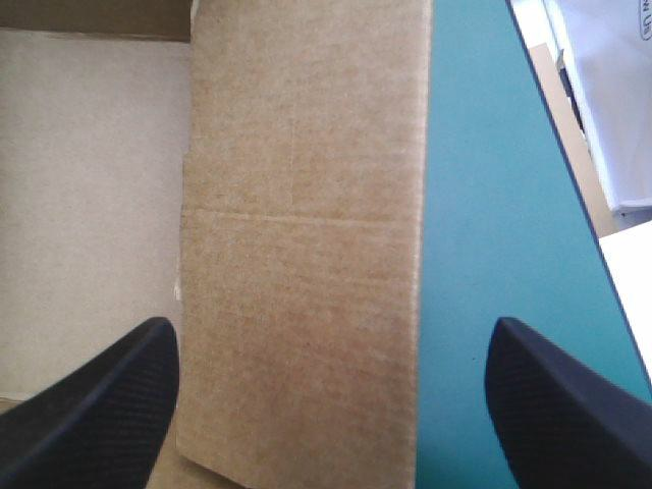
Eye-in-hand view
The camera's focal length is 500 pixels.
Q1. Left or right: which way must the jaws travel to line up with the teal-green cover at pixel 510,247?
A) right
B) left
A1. A)

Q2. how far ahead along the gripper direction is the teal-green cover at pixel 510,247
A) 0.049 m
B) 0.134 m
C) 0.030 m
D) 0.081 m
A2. B)

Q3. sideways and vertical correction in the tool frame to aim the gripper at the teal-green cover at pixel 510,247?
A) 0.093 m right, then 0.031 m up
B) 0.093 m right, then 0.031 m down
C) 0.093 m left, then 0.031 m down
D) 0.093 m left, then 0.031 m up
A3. B)

